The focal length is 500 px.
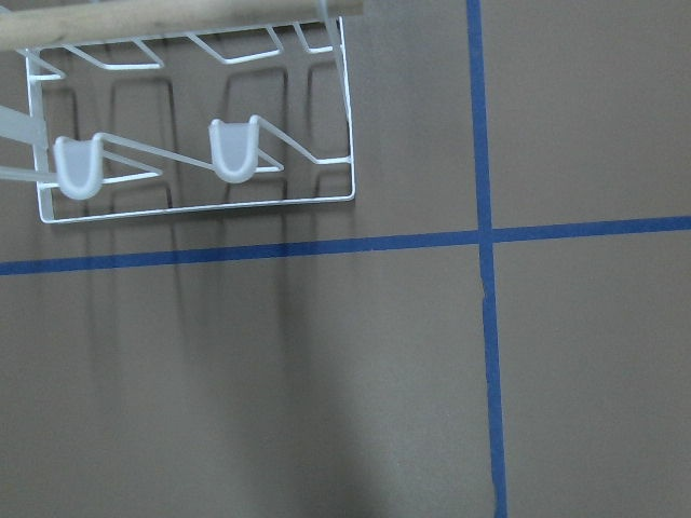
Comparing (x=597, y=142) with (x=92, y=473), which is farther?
(x=92, y=473)

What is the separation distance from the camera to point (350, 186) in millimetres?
362

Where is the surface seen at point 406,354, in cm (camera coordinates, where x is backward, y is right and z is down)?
(-36.5, 4.4, 7.1)

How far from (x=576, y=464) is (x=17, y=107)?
1.600 feet

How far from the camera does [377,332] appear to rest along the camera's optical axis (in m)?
0.365

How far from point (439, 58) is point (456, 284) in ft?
0.532

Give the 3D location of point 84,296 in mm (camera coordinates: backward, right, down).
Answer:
(-373, -196, 29)

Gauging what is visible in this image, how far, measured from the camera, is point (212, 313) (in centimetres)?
37.0

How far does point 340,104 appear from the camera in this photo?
1.183 ft

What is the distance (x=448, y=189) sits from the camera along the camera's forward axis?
14.16 inches

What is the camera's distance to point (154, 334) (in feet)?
1.221

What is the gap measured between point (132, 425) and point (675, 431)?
1.308 feet

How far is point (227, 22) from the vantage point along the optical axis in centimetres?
19.0

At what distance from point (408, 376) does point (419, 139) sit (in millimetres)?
172

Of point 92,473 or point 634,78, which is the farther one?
point 92,473

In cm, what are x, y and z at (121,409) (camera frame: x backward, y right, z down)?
(-37.5, -16.9, 11.5)

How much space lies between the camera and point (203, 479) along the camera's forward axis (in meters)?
0.374

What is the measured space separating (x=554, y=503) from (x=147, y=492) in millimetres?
303

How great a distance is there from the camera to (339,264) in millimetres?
365

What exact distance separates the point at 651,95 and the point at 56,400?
0.489 metres
